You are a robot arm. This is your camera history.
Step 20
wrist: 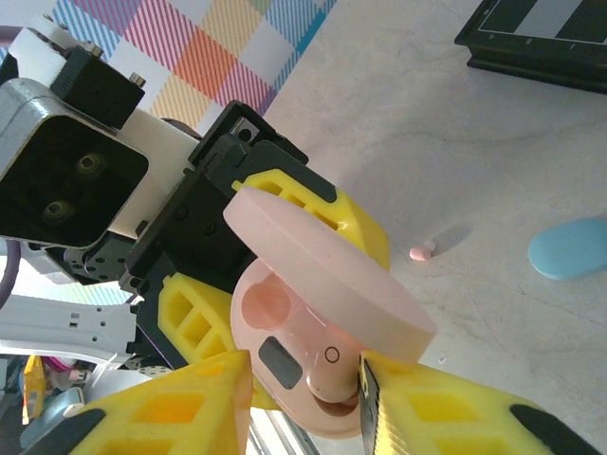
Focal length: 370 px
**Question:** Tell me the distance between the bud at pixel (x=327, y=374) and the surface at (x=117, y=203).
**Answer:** 89 mm

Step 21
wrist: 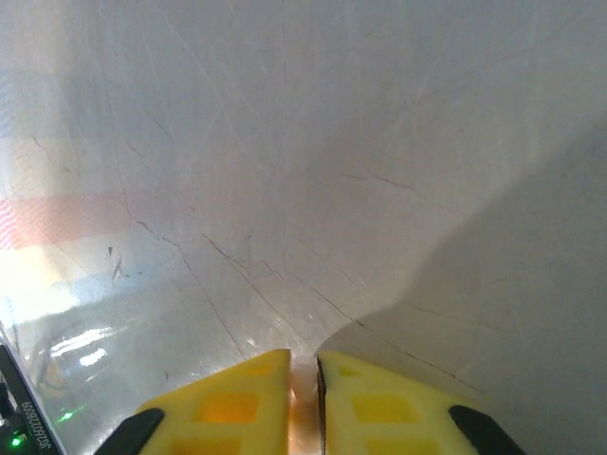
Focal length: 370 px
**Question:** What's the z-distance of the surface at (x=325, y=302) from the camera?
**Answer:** 95 mm

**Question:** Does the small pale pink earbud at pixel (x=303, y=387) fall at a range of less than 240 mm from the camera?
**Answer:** yes

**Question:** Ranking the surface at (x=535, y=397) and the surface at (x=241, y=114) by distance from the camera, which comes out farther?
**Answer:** the surface at (x=241, y=114)

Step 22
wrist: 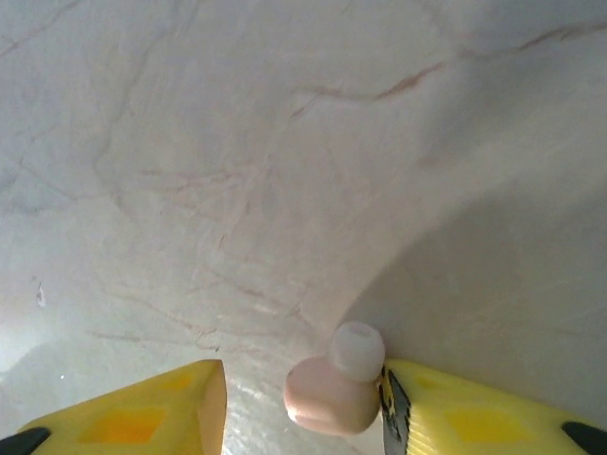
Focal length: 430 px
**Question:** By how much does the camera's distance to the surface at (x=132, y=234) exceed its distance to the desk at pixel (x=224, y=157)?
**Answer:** 25 mm

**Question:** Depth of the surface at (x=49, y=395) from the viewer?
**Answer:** 183 mm

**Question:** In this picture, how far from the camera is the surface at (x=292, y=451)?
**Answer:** 115 mm

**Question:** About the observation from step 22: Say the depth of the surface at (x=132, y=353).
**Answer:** 141 mm

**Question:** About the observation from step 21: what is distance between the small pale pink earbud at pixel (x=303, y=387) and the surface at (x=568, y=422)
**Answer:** 59 mm

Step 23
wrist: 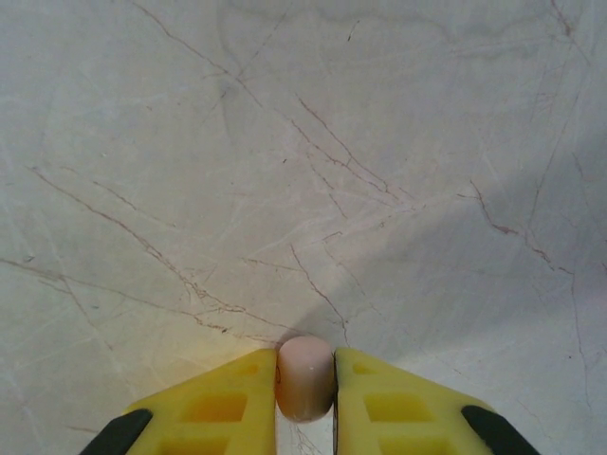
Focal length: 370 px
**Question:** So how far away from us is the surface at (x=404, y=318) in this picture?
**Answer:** 107 mm

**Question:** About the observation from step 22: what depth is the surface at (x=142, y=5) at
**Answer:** 100 mm

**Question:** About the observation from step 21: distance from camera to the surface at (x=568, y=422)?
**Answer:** 65 mm

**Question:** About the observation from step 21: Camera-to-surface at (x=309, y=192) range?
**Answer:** 92 mm

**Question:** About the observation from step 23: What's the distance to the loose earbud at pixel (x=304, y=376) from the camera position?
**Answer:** 82 mm

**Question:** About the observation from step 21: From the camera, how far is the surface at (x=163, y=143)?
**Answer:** 127 mm

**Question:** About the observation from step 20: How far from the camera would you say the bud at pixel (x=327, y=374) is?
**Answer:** 98 mm

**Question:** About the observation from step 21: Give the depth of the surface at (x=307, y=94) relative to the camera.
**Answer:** 87 mm

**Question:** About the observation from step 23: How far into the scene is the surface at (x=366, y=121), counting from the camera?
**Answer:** 82 mm

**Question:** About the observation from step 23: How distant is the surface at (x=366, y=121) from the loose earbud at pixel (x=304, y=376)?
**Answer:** 58 mm

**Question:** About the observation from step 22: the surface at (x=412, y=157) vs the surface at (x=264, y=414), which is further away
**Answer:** the surface at (x=264, y=414)

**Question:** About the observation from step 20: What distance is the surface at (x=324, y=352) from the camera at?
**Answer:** 100 mm

